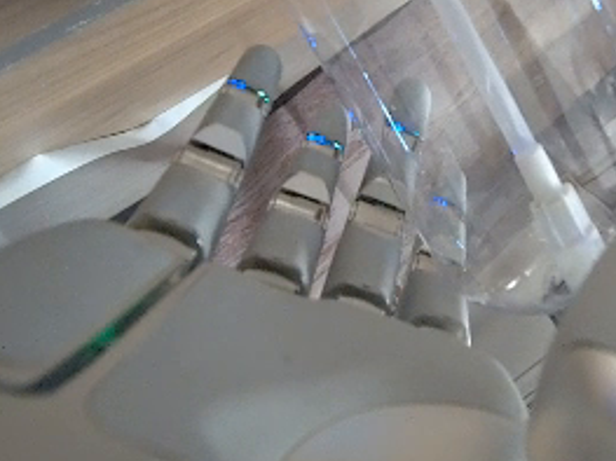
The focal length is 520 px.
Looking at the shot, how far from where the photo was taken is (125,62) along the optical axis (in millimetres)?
295

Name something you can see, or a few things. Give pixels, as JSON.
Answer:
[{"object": "bottle", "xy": [556, 36]}]

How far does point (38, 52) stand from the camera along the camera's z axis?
0.749 feet

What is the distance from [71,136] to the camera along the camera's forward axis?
37.9 cm

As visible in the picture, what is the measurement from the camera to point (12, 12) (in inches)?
7.42

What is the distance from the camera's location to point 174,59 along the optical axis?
1.125ft

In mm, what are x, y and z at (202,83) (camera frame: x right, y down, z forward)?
(-80, -112, 442)

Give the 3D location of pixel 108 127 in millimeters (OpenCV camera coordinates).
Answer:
(-135, -71, 411)

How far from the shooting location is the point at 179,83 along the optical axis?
40.1 centimetres

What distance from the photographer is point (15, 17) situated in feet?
0.631

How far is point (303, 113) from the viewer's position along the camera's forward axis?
19.05 inches
